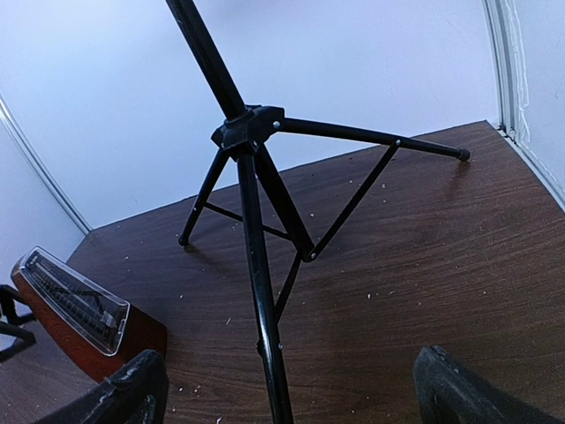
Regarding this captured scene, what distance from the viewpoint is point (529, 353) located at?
6.60 inches

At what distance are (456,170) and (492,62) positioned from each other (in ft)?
0.720

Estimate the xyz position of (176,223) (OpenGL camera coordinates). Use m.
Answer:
(-0.229, -0.029, -0.594)

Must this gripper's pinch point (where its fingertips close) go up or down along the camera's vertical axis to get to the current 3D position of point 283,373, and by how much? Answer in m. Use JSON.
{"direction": "down", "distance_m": 0.048}

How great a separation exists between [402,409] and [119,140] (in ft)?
2.393

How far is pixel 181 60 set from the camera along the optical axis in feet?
1.608

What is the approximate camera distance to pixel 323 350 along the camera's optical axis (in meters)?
0.260

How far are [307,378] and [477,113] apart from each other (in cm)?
49.7

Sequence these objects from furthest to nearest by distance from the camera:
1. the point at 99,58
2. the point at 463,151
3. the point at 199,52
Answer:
the point at 99,58
the point at 463,151
the point at 199,52

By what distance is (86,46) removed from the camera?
486mm

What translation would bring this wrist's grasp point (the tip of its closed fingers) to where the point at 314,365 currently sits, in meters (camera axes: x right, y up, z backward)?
(0.024, -0.089, -0.160)

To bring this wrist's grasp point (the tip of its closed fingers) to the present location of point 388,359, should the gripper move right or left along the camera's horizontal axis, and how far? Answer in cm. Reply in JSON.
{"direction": "right", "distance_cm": 8.6}

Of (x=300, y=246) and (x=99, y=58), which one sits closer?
(x=300, y=246)

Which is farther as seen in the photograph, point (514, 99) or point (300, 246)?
point (514, 99)

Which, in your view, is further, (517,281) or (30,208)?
(30,208)

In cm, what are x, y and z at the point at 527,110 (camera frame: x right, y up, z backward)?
(39.8, 16.3, -36.6)

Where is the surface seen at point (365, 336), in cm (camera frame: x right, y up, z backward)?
(7.3, -11.7, -25.5)

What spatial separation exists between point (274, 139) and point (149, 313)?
14.73 inches

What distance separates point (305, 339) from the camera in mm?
277

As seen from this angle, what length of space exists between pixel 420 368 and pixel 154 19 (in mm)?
615

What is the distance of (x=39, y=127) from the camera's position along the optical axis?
0.644 meters

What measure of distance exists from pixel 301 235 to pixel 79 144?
696mm

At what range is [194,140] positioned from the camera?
1.939 ft

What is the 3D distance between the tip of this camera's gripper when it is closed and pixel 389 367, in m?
0.174

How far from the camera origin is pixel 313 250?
0.318m

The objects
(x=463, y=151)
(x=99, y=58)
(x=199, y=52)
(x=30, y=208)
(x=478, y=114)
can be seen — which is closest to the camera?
(x=199, y=52)

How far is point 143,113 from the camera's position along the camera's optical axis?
0.573m
